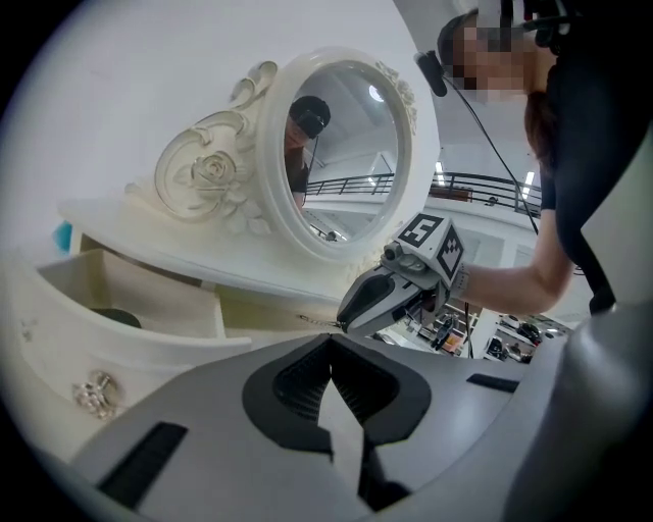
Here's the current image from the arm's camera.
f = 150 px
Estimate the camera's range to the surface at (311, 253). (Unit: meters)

Roughly 0.337 meters.

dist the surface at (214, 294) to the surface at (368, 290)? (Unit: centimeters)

Roughly 19.9 centimeters.

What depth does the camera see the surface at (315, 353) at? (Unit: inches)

Roughly 3.4 inches.

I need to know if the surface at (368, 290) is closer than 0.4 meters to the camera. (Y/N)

Y.

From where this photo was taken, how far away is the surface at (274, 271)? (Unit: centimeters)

Roughly 30.4 centimeters.

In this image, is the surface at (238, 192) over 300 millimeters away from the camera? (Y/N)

N.

